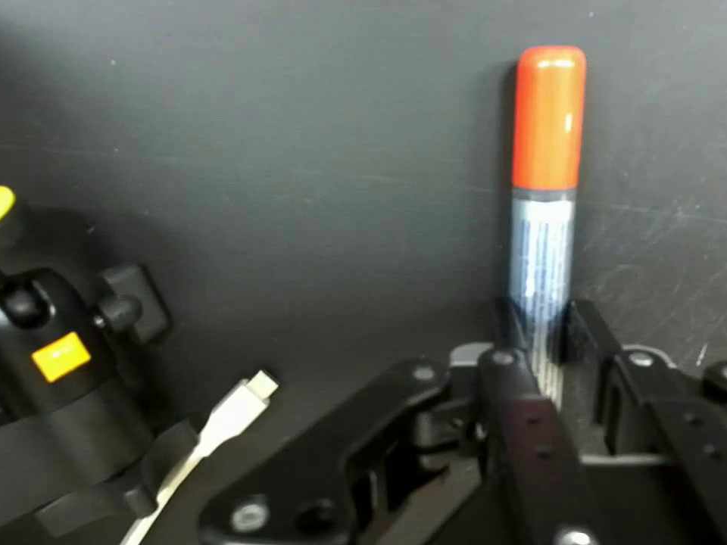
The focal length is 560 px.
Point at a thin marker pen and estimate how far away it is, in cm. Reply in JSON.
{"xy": [541, 250], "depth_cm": 15.8}
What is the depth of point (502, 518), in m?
0.08
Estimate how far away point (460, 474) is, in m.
0.20
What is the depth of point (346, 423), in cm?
10.3
